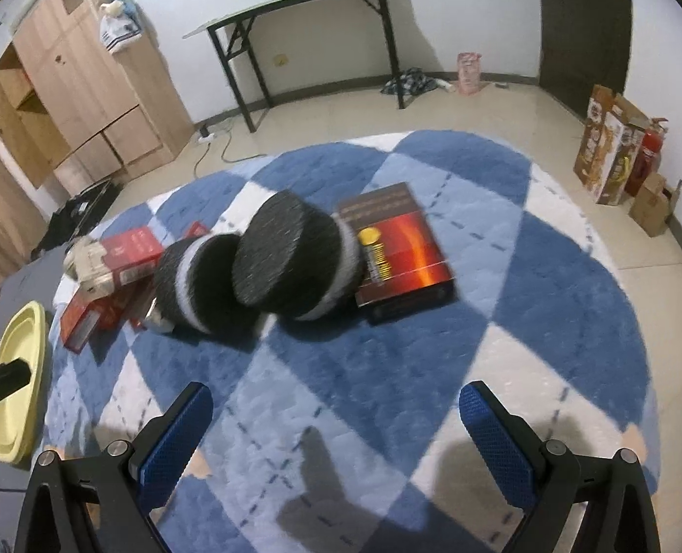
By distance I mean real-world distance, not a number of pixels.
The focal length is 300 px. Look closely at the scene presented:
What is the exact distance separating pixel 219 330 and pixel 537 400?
0.715 ft

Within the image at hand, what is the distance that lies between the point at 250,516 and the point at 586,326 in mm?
268

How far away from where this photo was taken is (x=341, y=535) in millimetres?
135

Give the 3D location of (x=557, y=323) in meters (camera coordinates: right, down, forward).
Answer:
(0.151, 0.030, 0.172)

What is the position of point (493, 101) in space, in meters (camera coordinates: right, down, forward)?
(0.990, -1.156, 1.586)

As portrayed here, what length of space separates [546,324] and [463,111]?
5.956 feet

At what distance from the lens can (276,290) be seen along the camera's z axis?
163 mm

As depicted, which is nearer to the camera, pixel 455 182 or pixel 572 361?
pixel 572 361

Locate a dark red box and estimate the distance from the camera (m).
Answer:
(397, 252), 0.201 m

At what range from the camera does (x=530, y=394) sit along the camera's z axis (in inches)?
6.09

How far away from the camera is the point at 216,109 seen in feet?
6.464

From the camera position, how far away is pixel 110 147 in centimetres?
166.0

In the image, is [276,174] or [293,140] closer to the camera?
[276,174]

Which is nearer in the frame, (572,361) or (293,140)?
(572,361)

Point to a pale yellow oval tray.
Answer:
(12, 416)

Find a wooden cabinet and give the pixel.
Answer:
(72, 85)

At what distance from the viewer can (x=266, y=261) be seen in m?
0.172

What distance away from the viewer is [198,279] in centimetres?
18.5

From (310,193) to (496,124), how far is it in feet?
5.334

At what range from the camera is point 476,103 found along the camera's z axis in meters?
1.600
